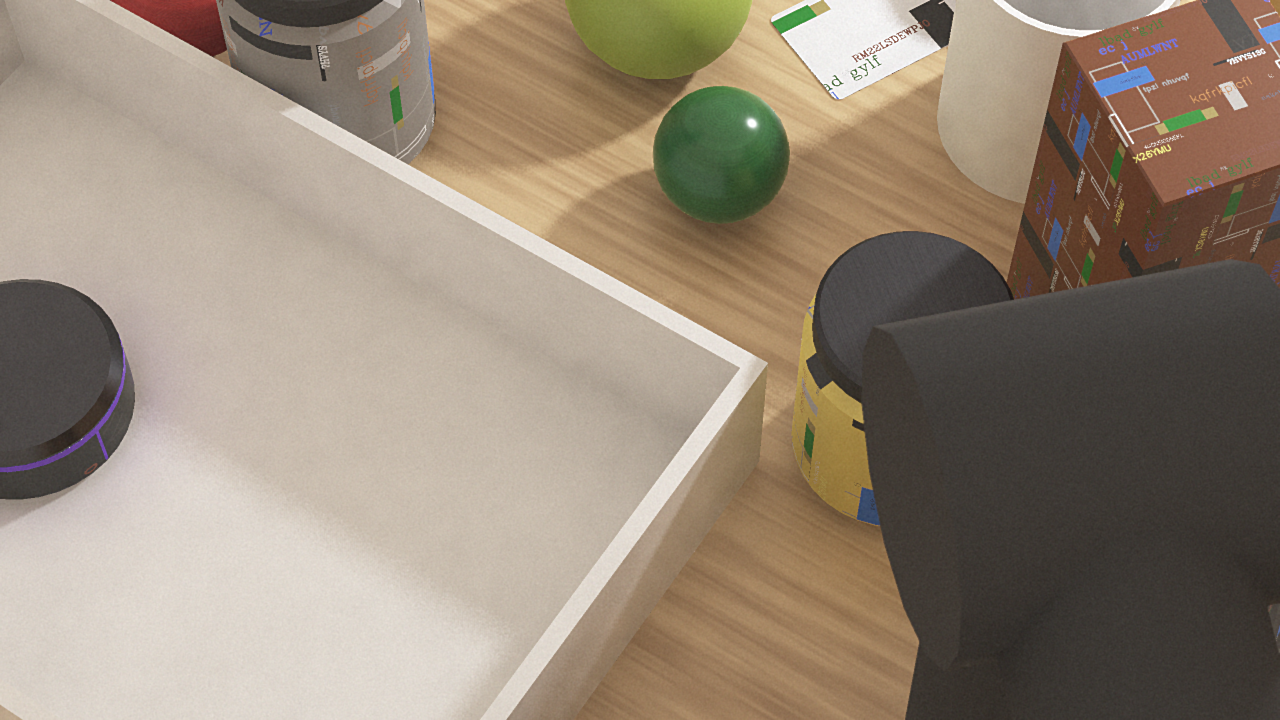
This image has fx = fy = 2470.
- How far does the ball at (721,154) lie from the point of view of this shot? [m] Number only.
= 0.994
- I'd like to know how much farther the spot at pixel (313,445) is than the spot at pixel (1109,432) from where the camera is. [m] Number only.
= 0.555
- what is distance of the card at (863,38) to the camera
[m] Number only.
= 1.090
